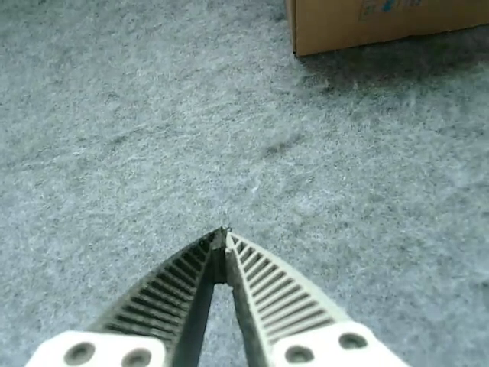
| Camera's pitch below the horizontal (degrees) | 67 |
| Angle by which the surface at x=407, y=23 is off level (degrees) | 88 |
